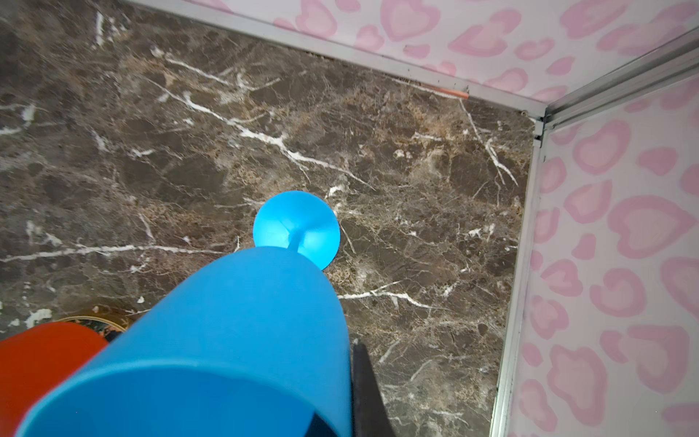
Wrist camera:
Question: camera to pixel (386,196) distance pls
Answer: 35.1 centimeters.

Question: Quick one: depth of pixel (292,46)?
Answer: 34.3 centimeters.

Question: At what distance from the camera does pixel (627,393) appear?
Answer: 28.6 centimeters.

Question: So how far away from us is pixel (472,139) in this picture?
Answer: 37.1 centimeters.

